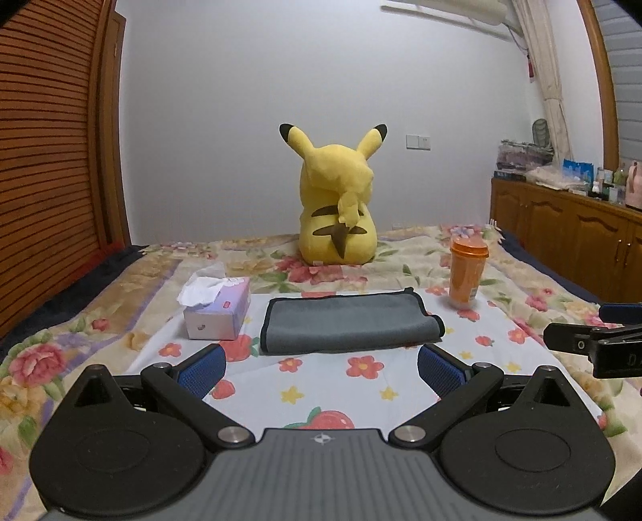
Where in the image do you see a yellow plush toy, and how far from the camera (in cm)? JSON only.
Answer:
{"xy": [339, 200], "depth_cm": 79.4}

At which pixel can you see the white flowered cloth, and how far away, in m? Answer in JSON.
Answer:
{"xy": [333, 385], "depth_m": 0.381}

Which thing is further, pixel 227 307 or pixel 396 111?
pixel 396 111

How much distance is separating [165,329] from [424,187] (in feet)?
5.838

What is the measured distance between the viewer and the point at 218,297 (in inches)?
19.54

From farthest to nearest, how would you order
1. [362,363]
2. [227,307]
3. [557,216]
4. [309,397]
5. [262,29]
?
[262,29], [557,216], [227,307], [362,363], [309,397]

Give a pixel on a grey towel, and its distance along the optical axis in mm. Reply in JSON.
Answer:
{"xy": [345, 323], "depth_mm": 508}

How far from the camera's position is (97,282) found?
640mm

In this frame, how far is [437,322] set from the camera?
47.1 cm

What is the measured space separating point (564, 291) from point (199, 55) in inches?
85.90

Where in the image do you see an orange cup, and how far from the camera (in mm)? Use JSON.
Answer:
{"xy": [468, 273], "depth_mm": 538}

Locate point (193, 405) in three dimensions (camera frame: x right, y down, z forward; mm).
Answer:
(-35, 35, 70)

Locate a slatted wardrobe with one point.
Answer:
[48,152]

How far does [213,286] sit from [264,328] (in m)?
0.138

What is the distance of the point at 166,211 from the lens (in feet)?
5.704

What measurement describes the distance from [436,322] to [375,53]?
1803mm

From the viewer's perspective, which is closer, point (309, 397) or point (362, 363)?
point (309, 397)

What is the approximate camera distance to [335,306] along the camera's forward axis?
0.578m

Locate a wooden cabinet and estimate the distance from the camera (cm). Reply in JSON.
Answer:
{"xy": [570, 225], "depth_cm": 111.9}

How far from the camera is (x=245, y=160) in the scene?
5.511 feet

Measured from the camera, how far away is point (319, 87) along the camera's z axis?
1.545 metres

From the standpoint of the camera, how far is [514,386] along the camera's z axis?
82 millimetres

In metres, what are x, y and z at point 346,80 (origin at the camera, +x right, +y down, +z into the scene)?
(0.135, -1.211, 1.539)
